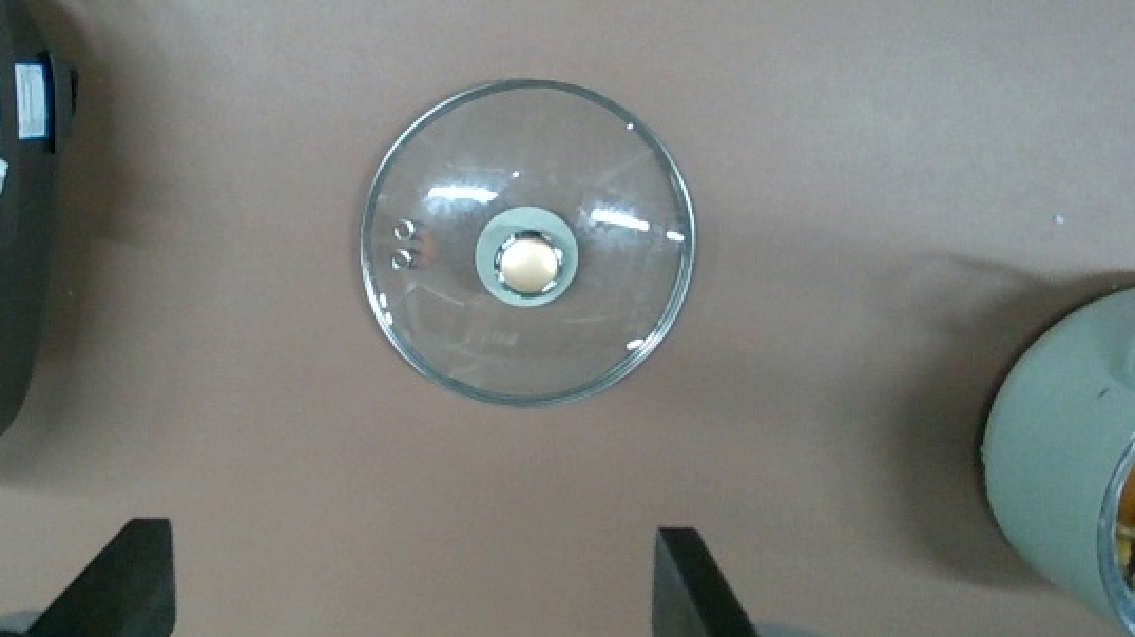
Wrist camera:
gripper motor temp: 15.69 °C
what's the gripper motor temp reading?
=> 15.69 °C
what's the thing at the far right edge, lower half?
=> It's a pale green rounded container, partly out of view.
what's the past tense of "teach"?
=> taught
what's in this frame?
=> A clear glass lid lies on a brownish surface, with part of a pale green container at the right, a dark object at the left and two dark gripper fingers at the bottom.
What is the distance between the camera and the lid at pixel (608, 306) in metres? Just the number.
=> 0.607
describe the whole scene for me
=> The camera looks down at a plain brownish surface with a round transparent lid on it. A pale green rounded container is cut off by the right edge, and a black object with a white label is cut off on the left. Two dark gripper fingers poke in from the bottom.
